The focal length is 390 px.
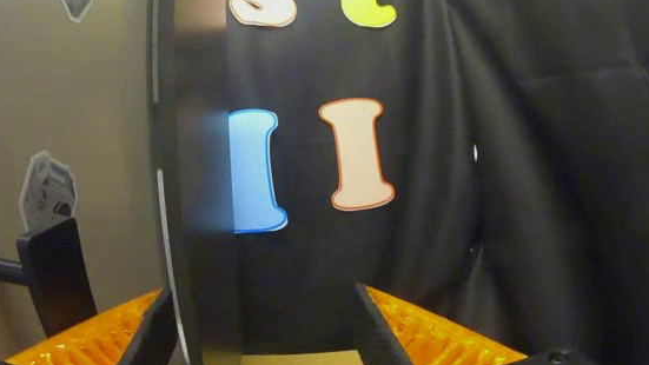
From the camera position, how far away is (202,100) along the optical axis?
0.387 meters

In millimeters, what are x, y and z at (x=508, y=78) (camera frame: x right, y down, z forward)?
(451, -260, 789)

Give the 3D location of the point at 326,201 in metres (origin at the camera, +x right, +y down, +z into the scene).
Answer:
(0.007, 0.055, 0.918)

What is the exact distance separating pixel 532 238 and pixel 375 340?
0.765 metres

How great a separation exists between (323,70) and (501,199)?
58.2 centimetres

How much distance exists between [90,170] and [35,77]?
7.2 cm

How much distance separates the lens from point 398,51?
99.5 centimetres

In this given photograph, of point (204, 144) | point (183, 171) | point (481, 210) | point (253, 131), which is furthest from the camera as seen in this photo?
point (481, 210)

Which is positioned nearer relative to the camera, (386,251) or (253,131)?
(253,131)

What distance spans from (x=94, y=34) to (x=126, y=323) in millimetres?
179

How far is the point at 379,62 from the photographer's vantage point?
975mm

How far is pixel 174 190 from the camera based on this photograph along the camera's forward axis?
29.4 centimetres

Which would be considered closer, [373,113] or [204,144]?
[204,144]

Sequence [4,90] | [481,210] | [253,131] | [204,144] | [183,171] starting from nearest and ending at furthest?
1. [4,90]
2. [183,171]
3. [204,144]
4. [253,131]
5. [481,210]

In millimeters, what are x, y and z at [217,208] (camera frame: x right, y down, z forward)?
(-139, 42, 475)

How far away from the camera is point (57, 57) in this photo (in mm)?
137

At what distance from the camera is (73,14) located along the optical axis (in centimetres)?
14.5

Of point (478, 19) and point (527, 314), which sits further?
point (478, 19)

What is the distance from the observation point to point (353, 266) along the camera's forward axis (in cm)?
94.4

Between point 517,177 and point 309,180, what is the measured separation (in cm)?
50.0

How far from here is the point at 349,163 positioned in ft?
3.078

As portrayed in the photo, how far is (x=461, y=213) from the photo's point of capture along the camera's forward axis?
95.4 centimetres

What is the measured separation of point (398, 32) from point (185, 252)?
952mm
